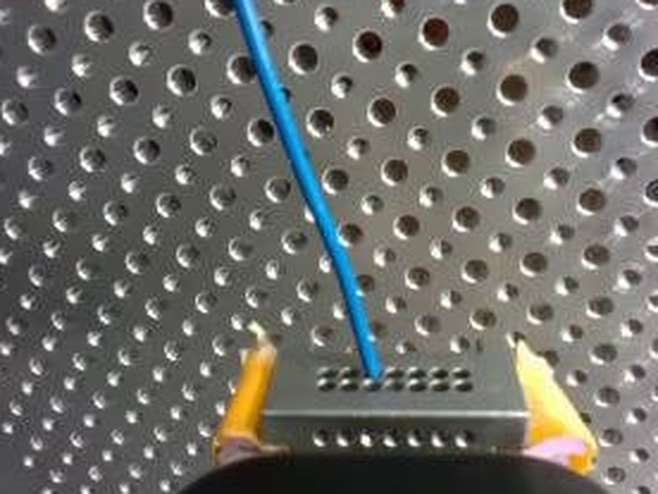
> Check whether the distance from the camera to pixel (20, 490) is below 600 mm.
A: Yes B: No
A: Yes
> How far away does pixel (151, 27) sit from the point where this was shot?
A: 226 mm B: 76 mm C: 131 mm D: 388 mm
A: 226 mm
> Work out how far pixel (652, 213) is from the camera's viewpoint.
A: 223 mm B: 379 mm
A: 223 mm
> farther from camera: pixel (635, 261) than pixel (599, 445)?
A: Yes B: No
B: No
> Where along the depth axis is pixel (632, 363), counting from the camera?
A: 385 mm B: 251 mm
B: 251 mm
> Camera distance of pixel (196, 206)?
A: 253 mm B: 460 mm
A: 253 mm
